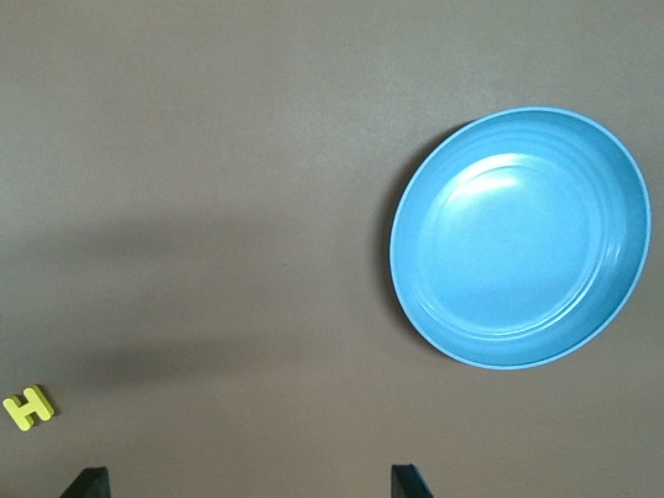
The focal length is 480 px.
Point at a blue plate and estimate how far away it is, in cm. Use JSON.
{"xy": [521, 234], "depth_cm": 37.7}
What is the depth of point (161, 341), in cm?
39.2
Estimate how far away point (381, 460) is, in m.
0.42
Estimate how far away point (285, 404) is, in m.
0.41
